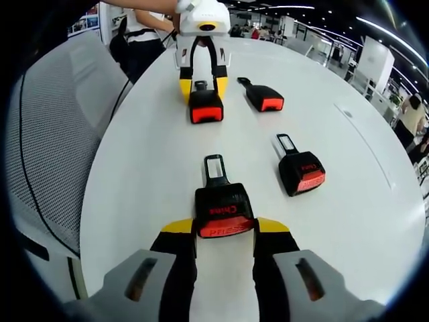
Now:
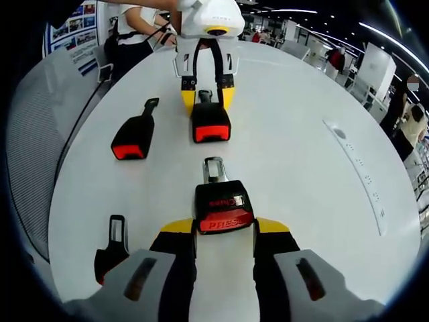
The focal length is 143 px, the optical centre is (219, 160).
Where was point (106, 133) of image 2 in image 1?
[161, 105]
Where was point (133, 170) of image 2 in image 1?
[210, 129]
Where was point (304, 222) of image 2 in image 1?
[338, 164]
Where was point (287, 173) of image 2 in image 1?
[320, 134]
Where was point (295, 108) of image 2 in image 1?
[312, 94]
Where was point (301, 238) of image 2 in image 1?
[339, 173]
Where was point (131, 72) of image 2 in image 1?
[155, 63]
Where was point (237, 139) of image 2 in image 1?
[283, 111]
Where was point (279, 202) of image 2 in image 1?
[321, 149]
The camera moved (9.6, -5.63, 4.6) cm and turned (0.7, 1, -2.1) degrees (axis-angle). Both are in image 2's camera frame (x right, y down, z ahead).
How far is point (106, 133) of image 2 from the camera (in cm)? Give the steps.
In image 1: (161, 105)
Lens distortion: too large to triangulate
Estimated depth ≈ 20.0 cm
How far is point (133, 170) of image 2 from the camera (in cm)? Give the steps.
In image 1: (210, 129)
Lens distortion: too large to triangulate
Estimated depth ≈ 15.9 cm
